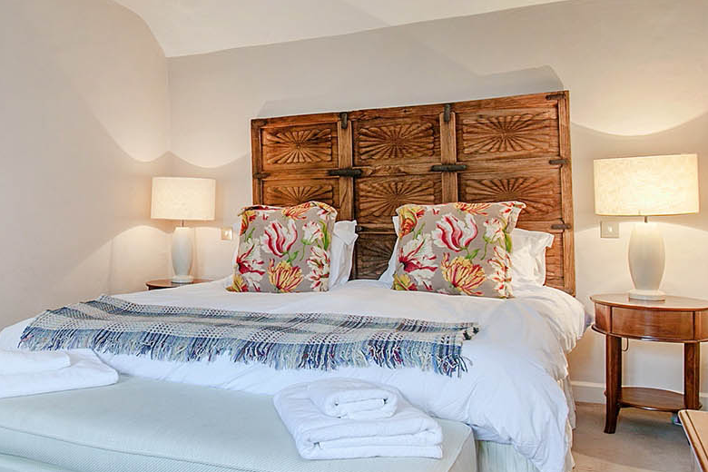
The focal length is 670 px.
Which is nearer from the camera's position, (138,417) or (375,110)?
(138,417)

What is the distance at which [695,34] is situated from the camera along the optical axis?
3.67 m

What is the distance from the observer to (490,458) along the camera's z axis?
2.01m

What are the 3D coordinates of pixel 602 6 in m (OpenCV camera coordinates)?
(1.29, -1.23, 3.78)

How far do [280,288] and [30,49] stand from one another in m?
1.85

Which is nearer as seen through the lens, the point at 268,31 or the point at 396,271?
the point at 396,271

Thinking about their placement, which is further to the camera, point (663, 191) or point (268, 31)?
point (268, 31)

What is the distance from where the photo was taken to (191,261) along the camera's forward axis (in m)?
4.39

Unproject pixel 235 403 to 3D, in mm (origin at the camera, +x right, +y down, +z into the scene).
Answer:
(-356, 491, 1960)

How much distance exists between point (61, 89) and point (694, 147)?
337 centimetres

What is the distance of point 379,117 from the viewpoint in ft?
13.5

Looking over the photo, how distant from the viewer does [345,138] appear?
4.18 m

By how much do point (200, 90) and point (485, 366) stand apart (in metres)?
3.31

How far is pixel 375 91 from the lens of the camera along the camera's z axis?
4206mm

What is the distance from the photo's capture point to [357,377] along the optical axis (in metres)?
2.02

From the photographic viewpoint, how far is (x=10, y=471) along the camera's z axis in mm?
1859

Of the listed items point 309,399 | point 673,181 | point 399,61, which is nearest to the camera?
point 309,399

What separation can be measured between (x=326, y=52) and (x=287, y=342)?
8.74ft

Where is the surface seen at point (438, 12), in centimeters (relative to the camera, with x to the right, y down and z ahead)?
(47, -131, 400)

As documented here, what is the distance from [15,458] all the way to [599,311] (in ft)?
8.60

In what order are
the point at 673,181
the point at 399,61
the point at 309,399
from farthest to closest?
1. the point at 399,61
2. the point at 673,181
3. the point at 309,399

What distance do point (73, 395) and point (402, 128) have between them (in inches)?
104

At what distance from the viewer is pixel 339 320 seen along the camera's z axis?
2.38 m
